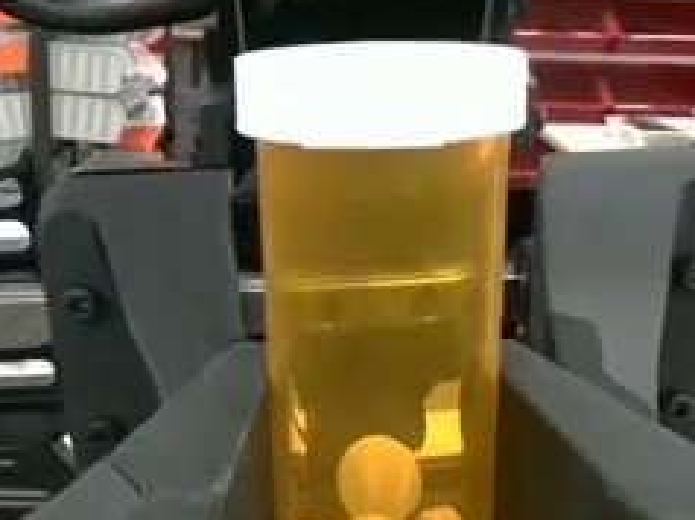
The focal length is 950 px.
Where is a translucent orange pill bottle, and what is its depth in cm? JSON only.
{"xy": [381, 121], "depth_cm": 8.0}
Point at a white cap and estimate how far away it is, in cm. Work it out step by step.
Location: (328, 94)
Opposite edges: (235, 94), (524, 94)
Span in pixels = 524 − 235 = 289 px
True span ≈ 2.6 cm
Distance = focal length × true span ÷ span in pixels = 950 × 2.6 ÷ 289 = 8.5 cm
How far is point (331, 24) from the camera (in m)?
0.159
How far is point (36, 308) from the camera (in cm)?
16.1
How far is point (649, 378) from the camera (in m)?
0.132
